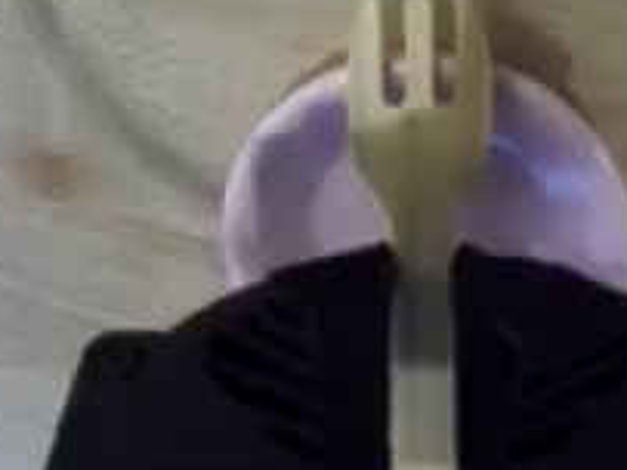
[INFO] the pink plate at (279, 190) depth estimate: 21.7 centimeters.
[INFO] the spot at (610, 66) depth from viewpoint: 20.1 centimeters.
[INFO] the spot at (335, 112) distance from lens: 20.5 centimeters.
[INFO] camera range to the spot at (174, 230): 23.5 centimeters.
